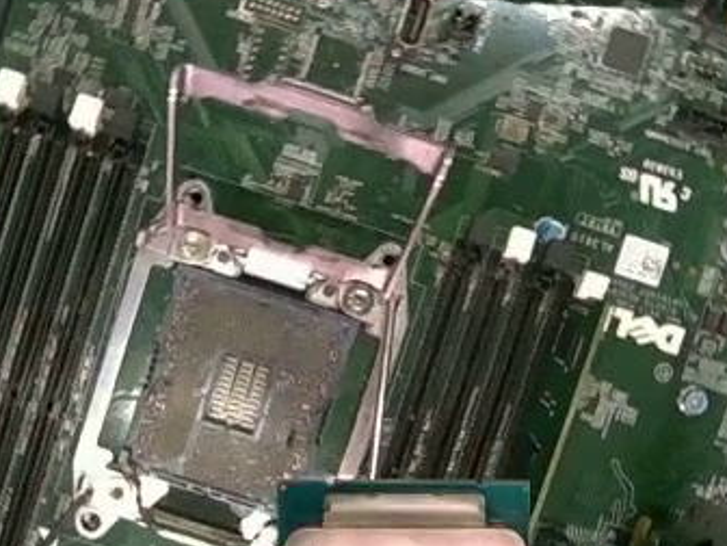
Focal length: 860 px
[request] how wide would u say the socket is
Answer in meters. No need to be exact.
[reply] 0.05
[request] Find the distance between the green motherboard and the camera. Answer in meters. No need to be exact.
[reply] 0.24
